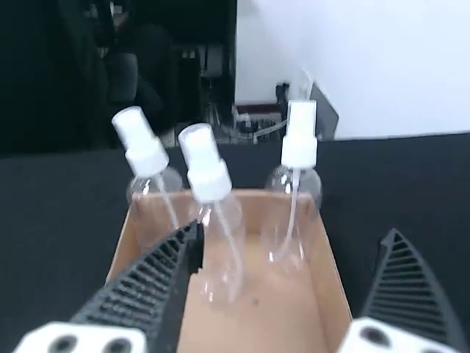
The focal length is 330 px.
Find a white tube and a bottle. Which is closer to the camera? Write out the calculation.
White tube: at (236, 288), depth ≈ 26.7 cm
Bottle: at (294, 180), depth ≈ 24.0 cm
Comparison: 24.0 < 26.7
Closer to the camera: bottle
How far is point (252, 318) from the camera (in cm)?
25.1
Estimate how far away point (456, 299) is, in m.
0.27
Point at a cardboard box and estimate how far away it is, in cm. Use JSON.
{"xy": [297, 312], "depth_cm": 25.3}
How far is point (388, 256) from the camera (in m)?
0.10
